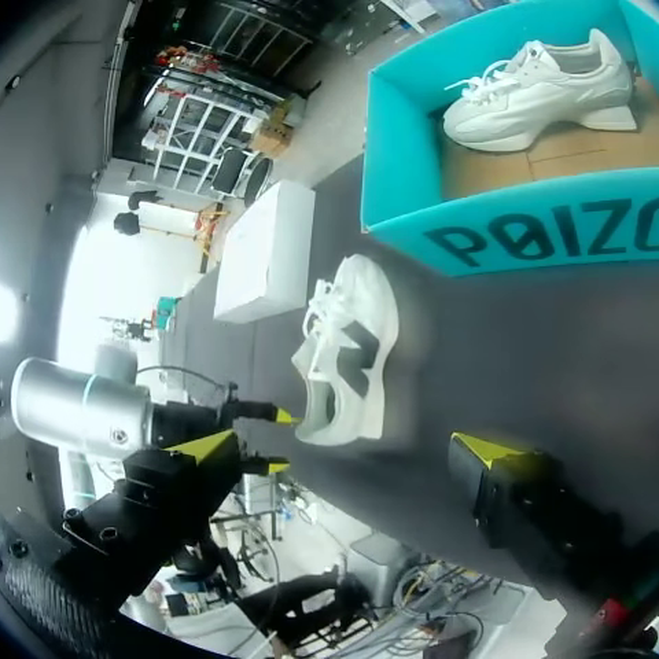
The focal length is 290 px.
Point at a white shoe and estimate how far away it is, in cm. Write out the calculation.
Position in the image: (352, 319)
Opposite edges: (329, 444), (359, 256)
Size in the image = √((359 - 329)² + (444 - 256)²) = 190 px
Physical size ≈ 27.7 cm
Distance from the camera = focal length × physical size / size in the image = 290 × 27.7 / 190 = 42.3 cm
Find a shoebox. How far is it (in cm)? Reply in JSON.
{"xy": [571, 192], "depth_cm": 13.0}
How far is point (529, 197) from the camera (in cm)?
15.2
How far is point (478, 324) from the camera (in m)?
0.32
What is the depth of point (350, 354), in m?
0.39
